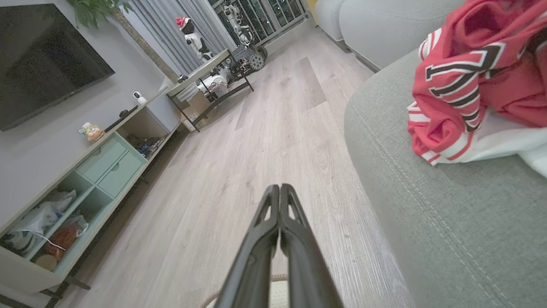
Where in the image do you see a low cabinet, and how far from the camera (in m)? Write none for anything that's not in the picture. (x=79, y=182), 1.4 m
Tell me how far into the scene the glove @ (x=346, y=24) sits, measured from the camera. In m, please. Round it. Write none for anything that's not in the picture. none
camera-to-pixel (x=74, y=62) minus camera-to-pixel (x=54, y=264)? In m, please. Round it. It's 0.7 m farther away.
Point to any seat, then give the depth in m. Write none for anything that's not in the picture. (x=465, y=218), 0.2 m
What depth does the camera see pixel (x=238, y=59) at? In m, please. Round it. That's 3.2 m.
